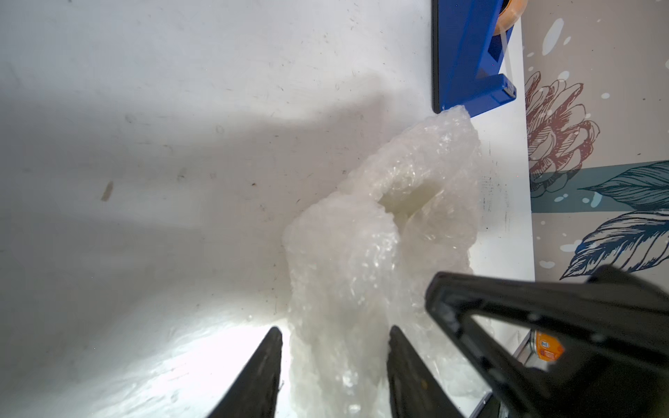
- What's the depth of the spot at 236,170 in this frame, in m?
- 0.133 m.
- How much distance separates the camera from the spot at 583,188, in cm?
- 49.0 cm.
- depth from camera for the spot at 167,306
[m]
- 0.113 m.
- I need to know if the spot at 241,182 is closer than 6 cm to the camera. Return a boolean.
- False
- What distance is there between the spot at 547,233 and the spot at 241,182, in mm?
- 688 mm.
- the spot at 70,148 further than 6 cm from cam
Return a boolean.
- True
